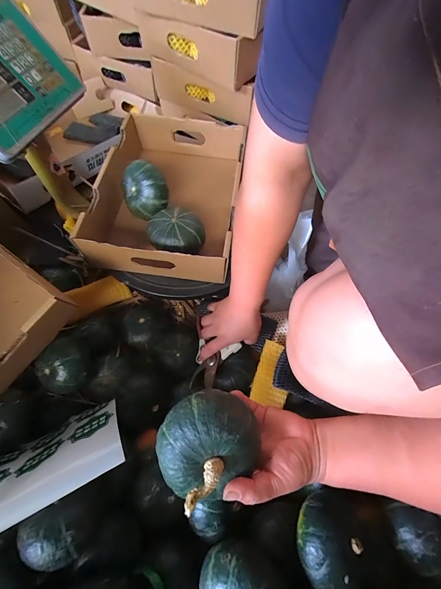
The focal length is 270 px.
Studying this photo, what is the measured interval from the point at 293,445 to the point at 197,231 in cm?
36.3

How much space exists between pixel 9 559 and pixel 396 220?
1.617 ft

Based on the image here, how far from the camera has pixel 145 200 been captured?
499 millimetres

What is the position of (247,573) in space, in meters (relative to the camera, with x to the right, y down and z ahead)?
(0.029, 0.302, 0.289)

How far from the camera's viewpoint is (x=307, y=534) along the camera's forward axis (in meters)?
0.30

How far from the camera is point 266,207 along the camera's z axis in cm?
29.5

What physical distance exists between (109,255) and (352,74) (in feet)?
1.35

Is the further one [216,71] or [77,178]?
[77,178]

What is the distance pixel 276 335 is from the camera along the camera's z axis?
0.53 meters

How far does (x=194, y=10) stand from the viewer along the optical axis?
1.535ft

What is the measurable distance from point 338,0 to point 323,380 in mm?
254

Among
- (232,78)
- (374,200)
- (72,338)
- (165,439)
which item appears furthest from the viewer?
(232,78)

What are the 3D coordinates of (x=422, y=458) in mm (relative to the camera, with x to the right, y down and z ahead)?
(177, 143, 233)

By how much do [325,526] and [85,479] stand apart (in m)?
0.28

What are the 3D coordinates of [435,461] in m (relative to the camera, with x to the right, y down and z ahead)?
(0.184, 0.143, 0.228)

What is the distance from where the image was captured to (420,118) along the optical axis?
13.3 cm

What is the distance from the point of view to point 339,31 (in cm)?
16.4

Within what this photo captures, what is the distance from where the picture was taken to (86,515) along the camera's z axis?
33.8 centimetres

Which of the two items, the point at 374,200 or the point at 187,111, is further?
the point at 187,111

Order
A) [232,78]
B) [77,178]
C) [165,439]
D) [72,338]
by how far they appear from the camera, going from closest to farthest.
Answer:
1. [165,439]
2. [72,338]
3. [232,78]
4. [77,178]

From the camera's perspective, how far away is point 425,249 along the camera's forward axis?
5.06 inches

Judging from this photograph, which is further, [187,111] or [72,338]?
[187,111]

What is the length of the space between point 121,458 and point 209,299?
1.027 feet
